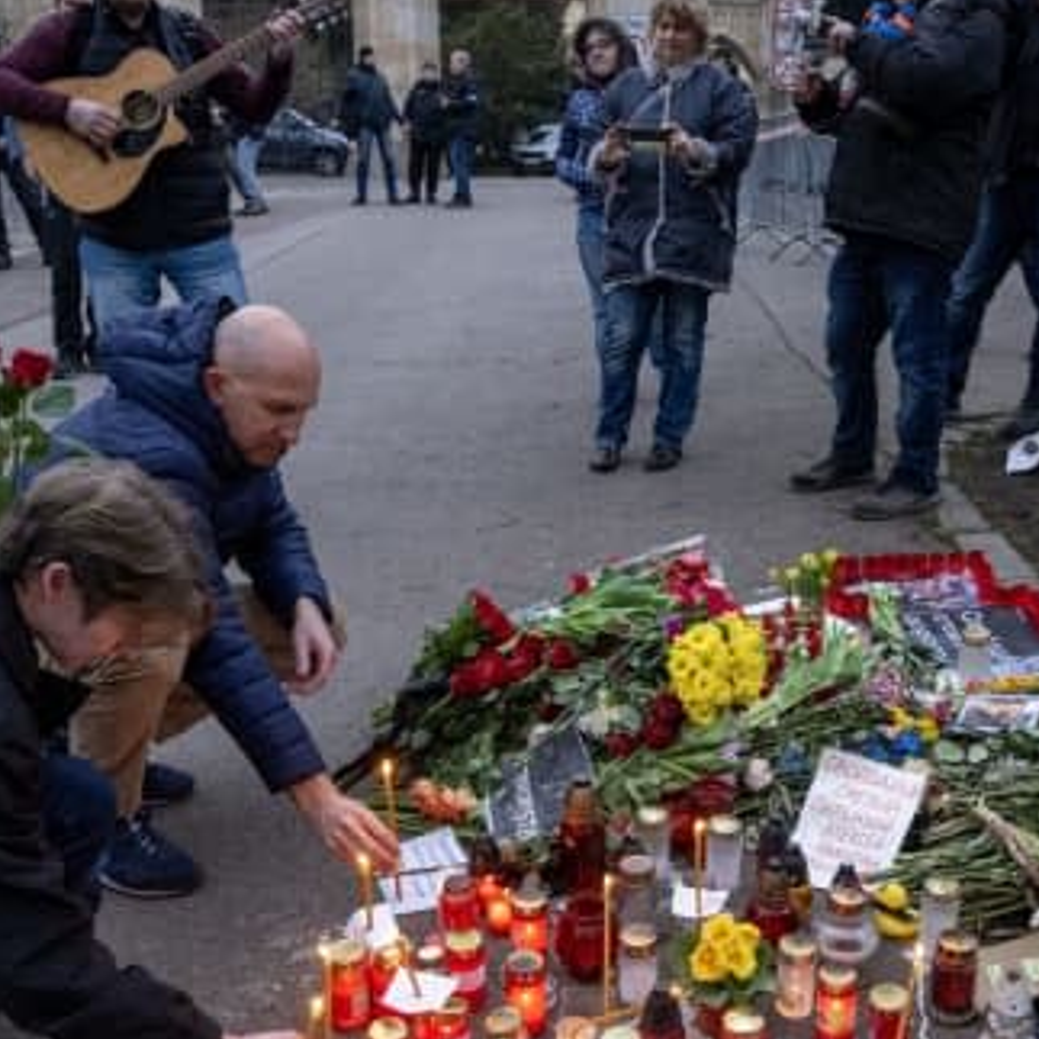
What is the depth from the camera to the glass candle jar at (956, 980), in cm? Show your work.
Edges: (956, 930), (949, 1019)
Physical size parallel to the image plane ≈ 17.3 cm
Size in the image = √((956 - 949)² + (1019 - 930)²) = 89 px
Focal length ≈ 1600 px
Depth = focal length × physical size / size in the image = 1600 × 17.3 / 89 = 311.0 cm
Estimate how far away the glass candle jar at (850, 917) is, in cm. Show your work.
Edges: (843, 867), (859, 966)
Physical size parallel to the image plane ≈ 20.4 cm
Size in the image = √((859 - 843)² + (966 - 867)²) = 100 px
Depth = focal length × physical size / size in the image = 1600 × 20.4 / 100 = 326.4 cm
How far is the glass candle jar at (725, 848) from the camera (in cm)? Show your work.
Edges: (726, 814), (725, 892)
Physical size parallel to the image plane ≈ 17.7 cm
Size in the image = √((726 - 725)² + (892 - 814)²) = 78 px
Depth = focal length × physical size / size in the image = 1600 × 17.7 / 78 = 363.1 cm
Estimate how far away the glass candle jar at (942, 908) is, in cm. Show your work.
Edges: (935, 875), (933, 948)
Physical size parallel to the image plane ≈ 15.3 cm
Size in the image = √((935 - 933)² + (948 - 875)²) = 73 px
Depth = focal length × physical size / size in the image = 1600 × 15.3 / 73 = 335.3 cm
